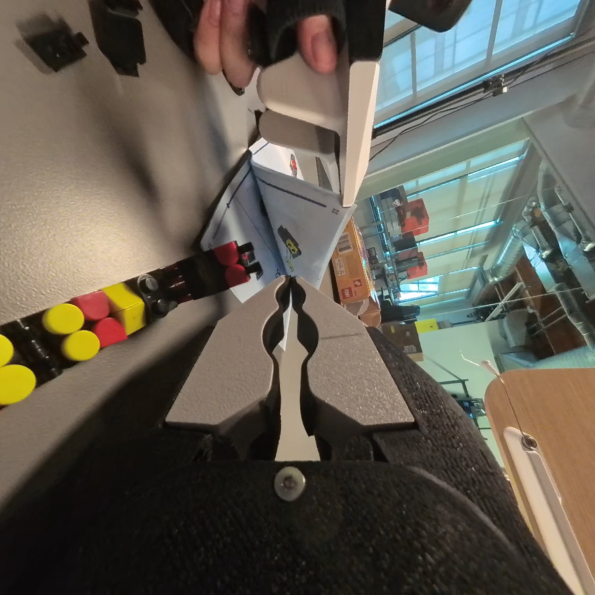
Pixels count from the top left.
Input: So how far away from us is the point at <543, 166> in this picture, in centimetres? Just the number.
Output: 308.7
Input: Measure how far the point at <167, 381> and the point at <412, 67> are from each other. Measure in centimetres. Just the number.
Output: 364.4
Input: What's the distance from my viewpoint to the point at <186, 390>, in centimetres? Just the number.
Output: 7.1
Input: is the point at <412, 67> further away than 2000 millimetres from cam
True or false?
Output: True
